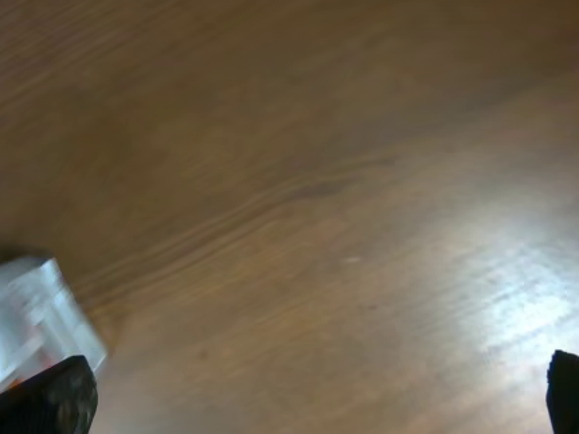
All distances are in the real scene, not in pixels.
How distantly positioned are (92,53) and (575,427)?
35.7cm

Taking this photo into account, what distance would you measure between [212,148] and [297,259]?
11.2 cm

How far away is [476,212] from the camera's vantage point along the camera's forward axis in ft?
1.163

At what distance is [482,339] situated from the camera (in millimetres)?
377

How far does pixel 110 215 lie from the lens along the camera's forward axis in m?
0.351

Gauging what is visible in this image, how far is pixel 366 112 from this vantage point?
33.8cm

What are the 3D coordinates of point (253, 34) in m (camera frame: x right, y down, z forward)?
(-0.027, -0.136, 0.326)

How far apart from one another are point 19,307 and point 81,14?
21.2cm

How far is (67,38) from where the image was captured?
32.6 cm

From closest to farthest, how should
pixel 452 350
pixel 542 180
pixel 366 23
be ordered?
pixel 366 23 → pixel 542 180 → pixel 452 350

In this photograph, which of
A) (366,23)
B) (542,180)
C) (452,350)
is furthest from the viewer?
(452,350)

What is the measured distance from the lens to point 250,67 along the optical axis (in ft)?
1.086

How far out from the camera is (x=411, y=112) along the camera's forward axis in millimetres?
338

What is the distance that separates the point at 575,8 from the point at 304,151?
0.235 m

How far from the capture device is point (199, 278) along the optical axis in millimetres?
363

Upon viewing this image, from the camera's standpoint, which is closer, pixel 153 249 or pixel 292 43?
pixel 292 43

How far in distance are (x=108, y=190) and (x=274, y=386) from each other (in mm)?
217

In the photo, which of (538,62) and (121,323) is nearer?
(538,62)

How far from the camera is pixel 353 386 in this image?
1.260ft

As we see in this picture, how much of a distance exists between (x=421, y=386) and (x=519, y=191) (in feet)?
0.624

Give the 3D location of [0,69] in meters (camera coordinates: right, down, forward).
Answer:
(-0.214, -0.109, 0.329)

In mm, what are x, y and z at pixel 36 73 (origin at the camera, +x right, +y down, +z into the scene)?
(-187, -107, 330)
